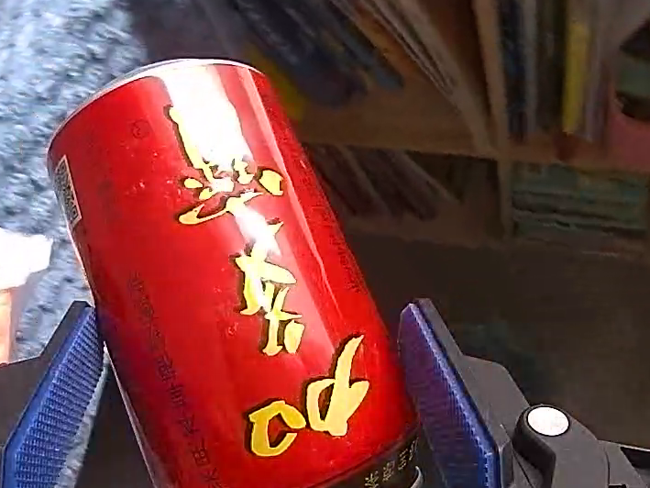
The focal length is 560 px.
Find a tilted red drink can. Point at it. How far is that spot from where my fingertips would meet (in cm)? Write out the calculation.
Where the fingertips would meet: at (255, 327), depth ≈ 12.9 cm
Tilted red drink can: at (234, 299), depth ≈ 10.1 cm
Ahead = object depth − fingertip depth = 10.1 − 12.9 = -2.8 cm
Right of the fingertips ≈ -0.4 cm
Down from the fingertips ≈ -1.3 cm
Total distance = √(ahead² + right² + down²) = √((-2.8)² + (-0.4)² + (-1.3)²) = 3.1 cm
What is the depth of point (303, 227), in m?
0.11
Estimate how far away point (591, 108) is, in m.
0.45
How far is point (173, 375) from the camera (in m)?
0.10
